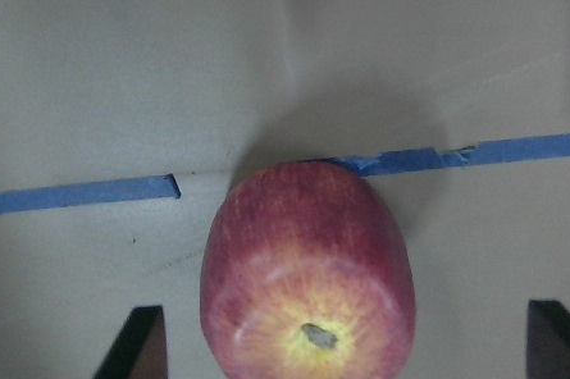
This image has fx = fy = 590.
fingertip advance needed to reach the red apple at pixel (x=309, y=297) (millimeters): 14
